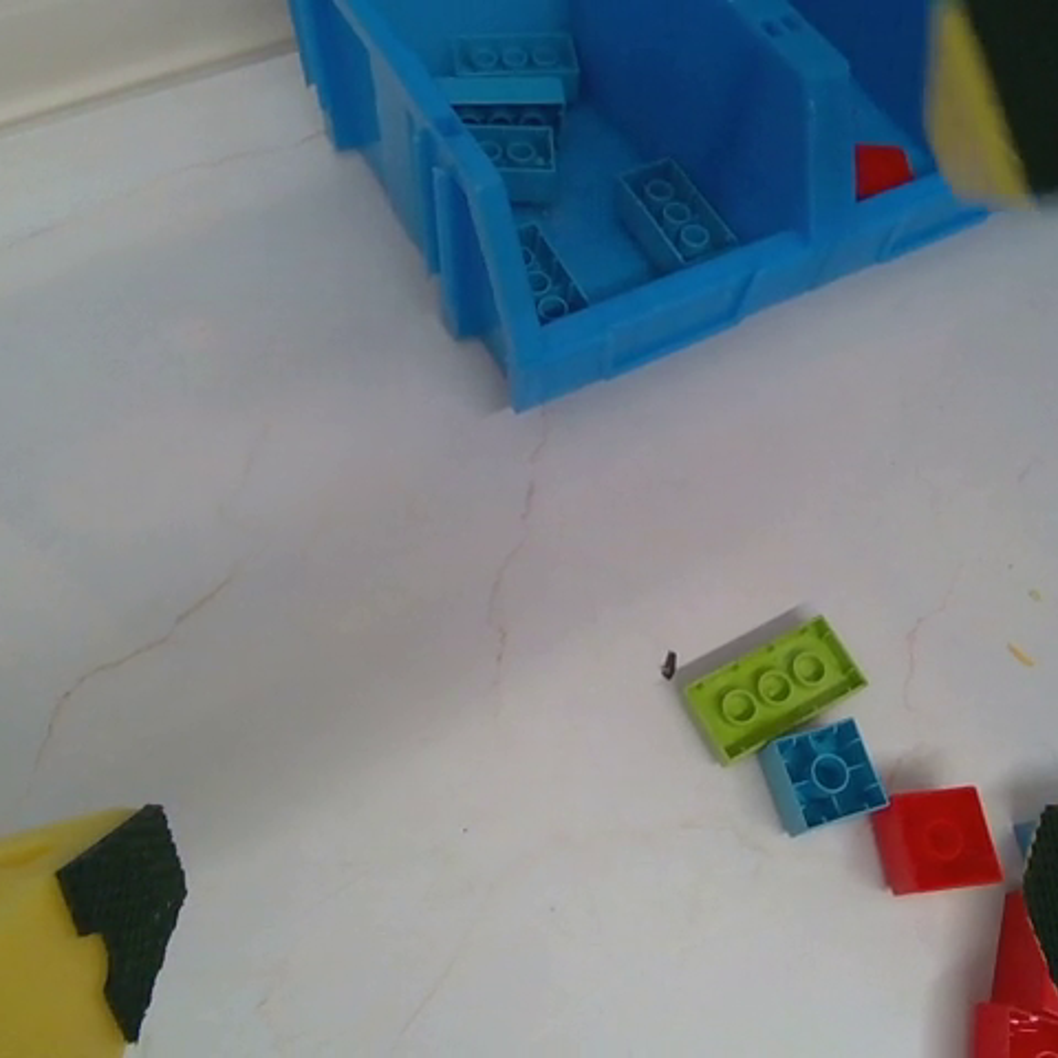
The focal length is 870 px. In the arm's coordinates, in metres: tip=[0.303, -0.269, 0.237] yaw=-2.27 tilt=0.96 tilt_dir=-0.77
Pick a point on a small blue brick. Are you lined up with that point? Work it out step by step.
Small blue brick: at (818, 772)
Spot straight below the gripper: (528, 958)
Gap right in the image ≈ 0.102 m
Gap up in the image ≈ 0.059 m
Image right, in the arm's axes = (cos(yaw), sin(yaw)) = (cos(-2.27), sin(-2.27)) = (-0.644, -0.765)
Image up, in the arm's axes = (-sin(yaw), cos(yaw)) = (0.765, -0.644)
Move = gap right × image right + gap up × image up = 0.102 × (-0.644, -0.765) + 0.059 × (0.765, -0.644) = (-0.021, -0.116) m
Goal = tip + move = (0.303, -0.269) + (-0.021, -0.116) = (0.282, -0.385) m
Distance to move = √((-0.021)² + (-0.116)²) = 0.118 m
Lined up (within 0.02 m)? 0.118 ≥ 0.02, so no
